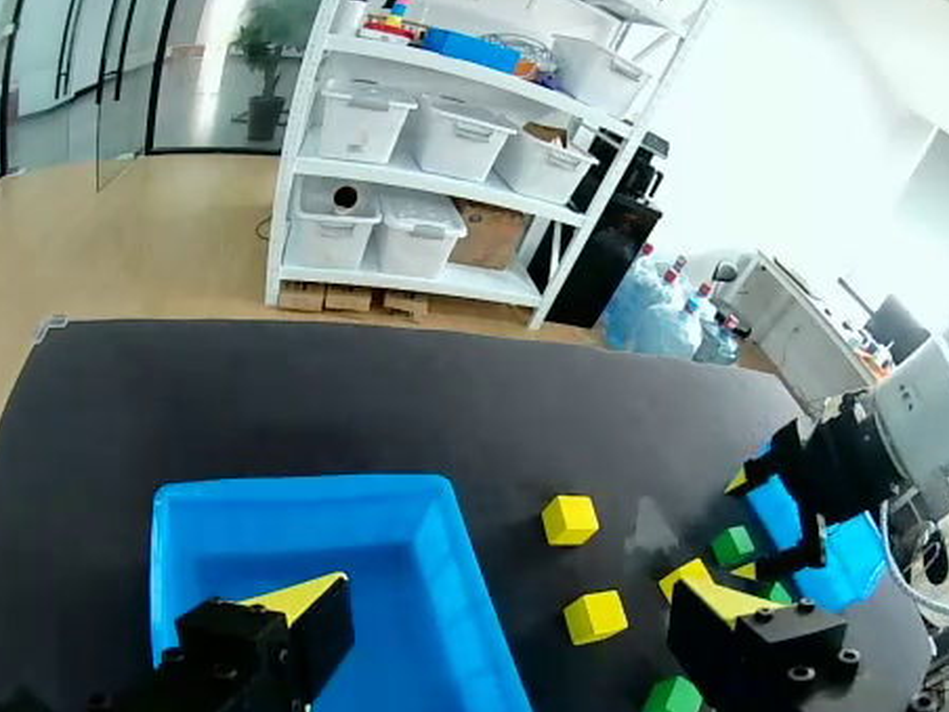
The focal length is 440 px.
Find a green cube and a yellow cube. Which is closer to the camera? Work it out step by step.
Green cube: pixel (672, 704), depth ≈ 24.5 cm
Yellow cube: pixel (570, 515), depth ≈ 32.7 cm
Depths: 24.5 < 32.7
Closer to the camera: green cube
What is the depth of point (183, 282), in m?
1.288
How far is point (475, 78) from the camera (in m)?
1.017
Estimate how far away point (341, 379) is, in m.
0.364
